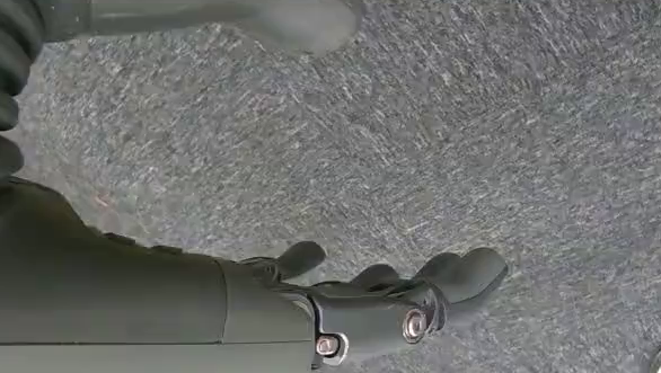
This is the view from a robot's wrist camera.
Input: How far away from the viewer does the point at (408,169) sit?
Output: ~79.9 cm
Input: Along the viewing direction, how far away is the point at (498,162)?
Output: ~74.5 cm
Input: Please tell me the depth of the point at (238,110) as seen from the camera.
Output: ~83.2 cm
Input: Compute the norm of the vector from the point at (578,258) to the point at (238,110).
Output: ~62.9 cm
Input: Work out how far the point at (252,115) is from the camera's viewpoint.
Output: ~82.8 cm
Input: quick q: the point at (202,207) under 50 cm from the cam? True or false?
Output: false
